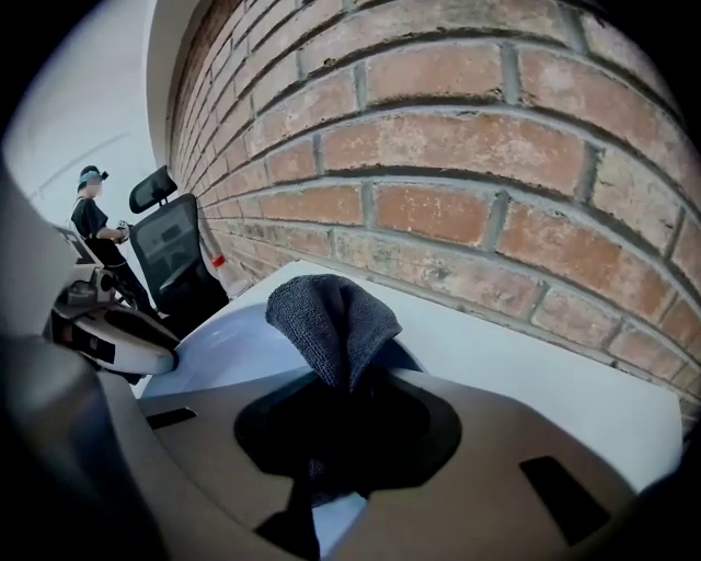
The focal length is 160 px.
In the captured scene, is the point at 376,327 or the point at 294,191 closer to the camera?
the point at 376,327

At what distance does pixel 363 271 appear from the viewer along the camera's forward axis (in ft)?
0.73

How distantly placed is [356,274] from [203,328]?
0.751 ft

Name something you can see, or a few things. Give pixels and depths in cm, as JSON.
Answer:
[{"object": "cloth", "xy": [329, 311], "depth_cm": 9.6}, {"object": "plate", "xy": [208, 345], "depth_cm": 16.4}]

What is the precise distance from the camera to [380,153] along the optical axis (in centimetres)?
12.6

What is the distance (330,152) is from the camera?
151 mm

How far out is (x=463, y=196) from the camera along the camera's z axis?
108 millimetres

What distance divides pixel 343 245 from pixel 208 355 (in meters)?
0.22

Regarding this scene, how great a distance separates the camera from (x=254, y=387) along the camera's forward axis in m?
0.06

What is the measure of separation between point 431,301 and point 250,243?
18.67 inches

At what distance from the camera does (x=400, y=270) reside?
186mm

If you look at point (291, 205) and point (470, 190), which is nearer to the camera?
point (470, 190)

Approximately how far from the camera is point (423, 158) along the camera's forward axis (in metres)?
0.11

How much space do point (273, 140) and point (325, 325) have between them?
261mm

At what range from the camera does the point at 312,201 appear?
8.07 inches

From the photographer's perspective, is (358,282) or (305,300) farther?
(358,282)

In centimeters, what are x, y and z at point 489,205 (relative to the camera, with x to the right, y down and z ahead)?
(10.6, -5.9, 10.0)

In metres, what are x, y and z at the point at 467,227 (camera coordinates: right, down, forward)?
(0.097, -0.046, 0.120)
